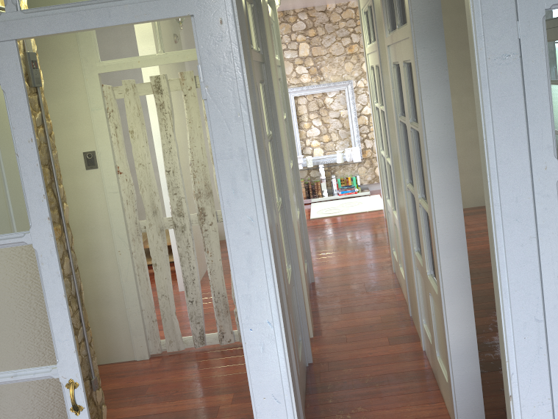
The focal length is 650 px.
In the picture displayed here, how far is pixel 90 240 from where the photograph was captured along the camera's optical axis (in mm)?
4982

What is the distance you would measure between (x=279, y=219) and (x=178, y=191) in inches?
50.3

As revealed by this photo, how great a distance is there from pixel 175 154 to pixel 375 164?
5953mm

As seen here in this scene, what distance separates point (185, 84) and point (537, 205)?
3302mm

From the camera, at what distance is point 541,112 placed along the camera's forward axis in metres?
1.84

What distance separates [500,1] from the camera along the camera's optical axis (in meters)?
1.78

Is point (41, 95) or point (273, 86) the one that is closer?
point (41, 95)

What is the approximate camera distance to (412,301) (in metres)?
4.92

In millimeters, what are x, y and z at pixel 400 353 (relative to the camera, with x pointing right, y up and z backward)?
(838, -989, -4529)

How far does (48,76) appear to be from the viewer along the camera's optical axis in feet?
15.6

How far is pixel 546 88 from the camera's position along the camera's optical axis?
6.00 ft

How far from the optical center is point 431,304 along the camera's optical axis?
12.5 ft

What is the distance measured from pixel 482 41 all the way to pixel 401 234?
326 centimetres

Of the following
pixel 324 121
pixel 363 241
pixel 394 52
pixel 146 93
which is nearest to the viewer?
pixel 394 52

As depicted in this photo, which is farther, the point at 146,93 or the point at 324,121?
the point at 324,121

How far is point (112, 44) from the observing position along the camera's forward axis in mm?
8183

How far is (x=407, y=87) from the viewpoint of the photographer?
356 cm

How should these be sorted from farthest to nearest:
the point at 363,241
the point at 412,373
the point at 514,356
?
the point at 363,241 → the point at 412,373 → the point at 514,356

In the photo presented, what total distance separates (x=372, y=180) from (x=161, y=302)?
19.4ft

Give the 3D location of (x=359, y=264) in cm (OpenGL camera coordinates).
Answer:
(82, -56, -665)

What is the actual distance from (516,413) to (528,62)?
1.08 m

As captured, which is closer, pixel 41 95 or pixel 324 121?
pixel 41 95

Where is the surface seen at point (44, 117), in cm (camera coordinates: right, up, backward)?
(-124, 49, -351)
